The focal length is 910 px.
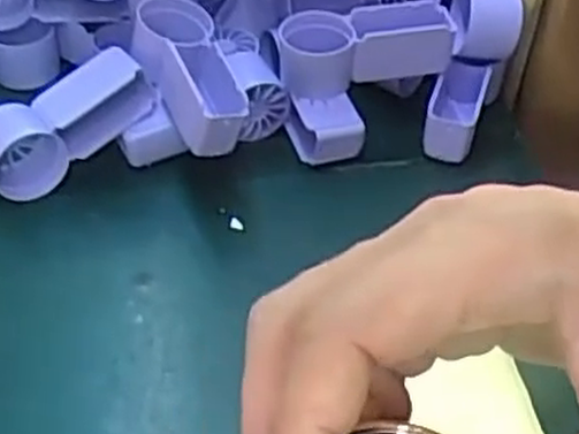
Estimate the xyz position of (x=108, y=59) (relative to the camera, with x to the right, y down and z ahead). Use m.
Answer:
(-0.093, -0.081, 0.465)

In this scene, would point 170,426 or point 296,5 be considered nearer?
point 170,426

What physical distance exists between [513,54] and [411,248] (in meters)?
0.346

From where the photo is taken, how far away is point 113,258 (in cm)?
43.9

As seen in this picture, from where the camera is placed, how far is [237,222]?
0.454 metres

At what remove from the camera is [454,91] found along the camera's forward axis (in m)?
0.525

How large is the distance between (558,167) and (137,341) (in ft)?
0.920

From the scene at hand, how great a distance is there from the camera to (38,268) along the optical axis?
434mm

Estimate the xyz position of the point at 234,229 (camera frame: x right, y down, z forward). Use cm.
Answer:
(-2.8, 0.6, 45.4)

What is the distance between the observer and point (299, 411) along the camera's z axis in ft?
0.601

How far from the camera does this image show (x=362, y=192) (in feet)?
1.592

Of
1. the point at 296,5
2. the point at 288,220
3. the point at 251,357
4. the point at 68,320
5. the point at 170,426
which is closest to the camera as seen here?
the point at 251,357

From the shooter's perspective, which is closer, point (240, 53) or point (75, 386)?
point (75, 386)

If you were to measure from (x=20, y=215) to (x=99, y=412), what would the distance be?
0.127m

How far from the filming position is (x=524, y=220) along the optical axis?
189 mm

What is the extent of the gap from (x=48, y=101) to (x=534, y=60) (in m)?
0.265

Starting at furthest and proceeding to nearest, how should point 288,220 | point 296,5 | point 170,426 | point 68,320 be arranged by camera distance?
point 296,5 > point 288,220 > point 68,320 > point 170,426

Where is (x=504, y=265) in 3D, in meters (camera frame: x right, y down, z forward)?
(0.044, 0.010, 0.186)

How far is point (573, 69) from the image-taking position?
506 mm

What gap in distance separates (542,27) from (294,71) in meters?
0.141

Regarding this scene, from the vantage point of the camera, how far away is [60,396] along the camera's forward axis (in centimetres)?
38.0

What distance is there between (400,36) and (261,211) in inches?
4.56

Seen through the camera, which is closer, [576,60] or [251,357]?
[251,357]
